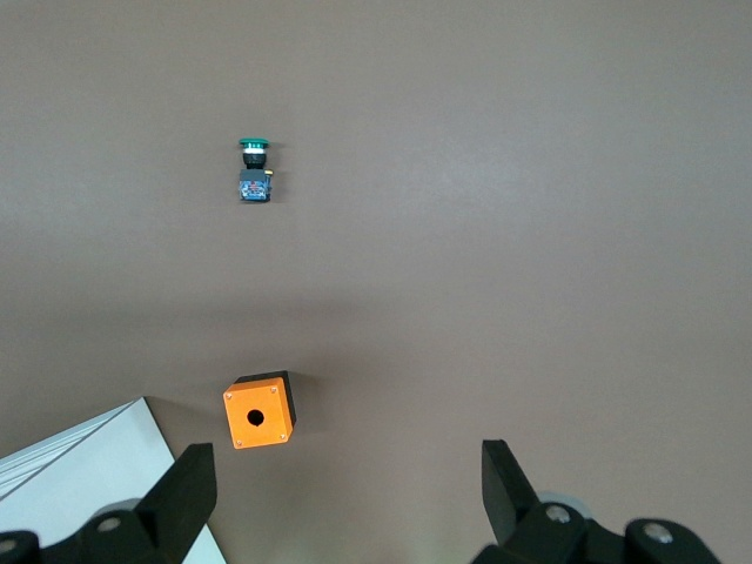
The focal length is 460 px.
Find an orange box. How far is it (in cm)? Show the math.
Location: (260, 405)
Opposite edges: (253, 376), (266, 444)
Size in the image = sqrt((266 - 253)^2 + (444 - 376)^2) = 69 px
Physical size: about 9.1 cm
Depth = focal length * physical size / size in the image = 460 * 9.1 / 69 = 60.7 cm
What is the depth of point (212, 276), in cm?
62.5
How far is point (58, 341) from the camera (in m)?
0.638
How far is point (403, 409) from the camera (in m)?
0.643
